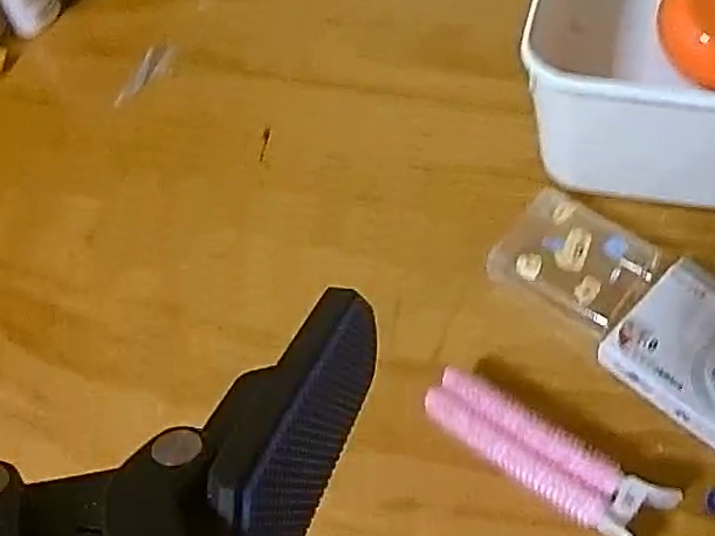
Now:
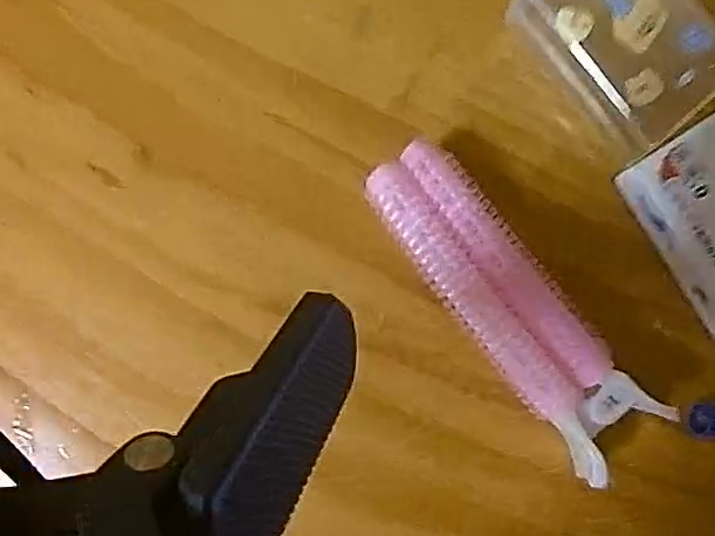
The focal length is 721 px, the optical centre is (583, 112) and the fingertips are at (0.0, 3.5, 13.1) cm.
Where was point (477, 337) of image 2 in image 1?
[524, 482]
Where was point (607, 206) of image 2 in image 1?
[596, 376]
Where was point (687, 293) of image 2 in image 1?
[672, 417]
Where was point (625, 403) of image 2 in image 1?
[639, 496]
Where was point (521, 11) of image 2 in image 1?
[494, 269]
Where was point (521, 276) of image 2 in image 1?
[544, 435]
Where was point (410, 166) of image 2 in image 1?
[450, 386]
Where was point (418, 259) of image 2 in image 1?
[471, 444]
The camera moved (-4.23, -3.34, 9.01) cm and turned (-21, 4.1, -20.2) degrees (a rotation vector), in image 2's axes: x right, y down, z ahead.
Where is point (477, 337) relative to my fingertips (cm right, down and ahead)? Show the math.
Same point in image 1: (524, 482)
Lens distortion: too large to triangulate
Depth by eye ≈ 18.0 cm
Right of the camera ≈ -2.8 cm
Down from the camera ≈ 5.9 cm
Offset = (right, down, depth) - fingertips = (-2.8, 5.9, 18.0) - (0.0, 3.5, 13.1) = (-2.8, 2.4, 4.9) cm
If I closed now, would that point be between the fingertips? no
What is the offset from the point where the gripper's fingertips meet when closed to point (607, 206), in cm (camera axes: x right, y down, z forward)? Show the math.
Same point in image 1: (596, 376)
Lens distortion: too large to triangulate
Depth by eye ≈ 21.9 cm
Right of the camera = (x - centre x) × depth / focal length = (607 - 583) × 21.9 / 721 = 0.7 cm
Down from the camera = (y - centre y) × depth / focal length = (206 - 112) × 21.9 / 721 = 2.9 cm
Offset = (right, down, depth) - fingertips = (0.7, 2.9, 21.9) - (0.0, 3.5, 13.1) = (0.7, -0.6, 8.8) cm
If I closed now, would that point be between the fingertips? no
